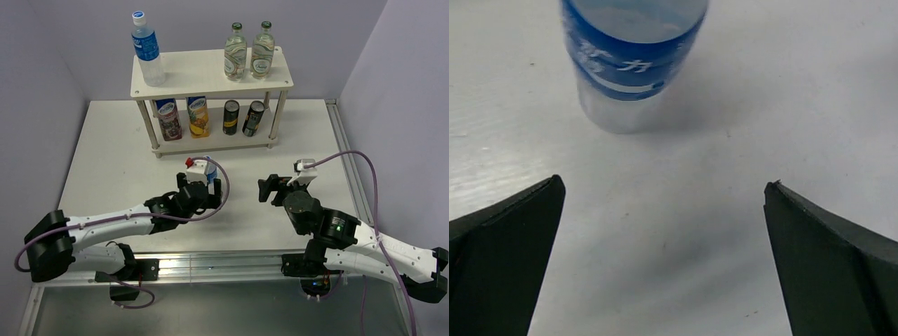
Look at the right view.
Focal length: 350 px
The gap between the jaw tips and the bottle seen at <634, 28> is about 6.5 cm.
